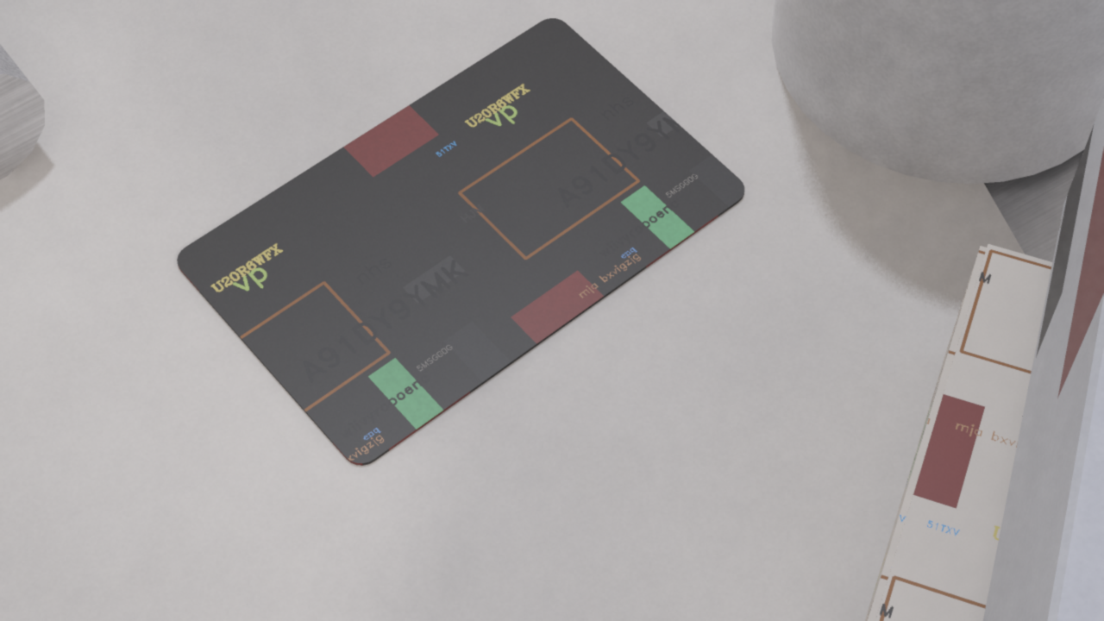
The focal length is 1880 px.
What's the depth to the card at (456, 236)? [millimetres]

~324 mm.

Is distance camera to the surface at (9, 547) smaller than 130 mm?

No.

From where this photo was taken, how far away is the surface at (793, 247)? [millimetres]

~323 mm.

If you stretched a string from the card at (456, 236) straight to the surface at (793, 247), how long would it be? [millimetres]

~58 mm.

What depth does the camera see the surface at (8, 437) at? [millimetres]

~304 mm.

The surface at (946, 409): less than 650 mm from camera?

Yes.

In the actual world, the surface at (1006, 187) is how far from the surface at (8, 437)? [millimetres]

~176 mm.

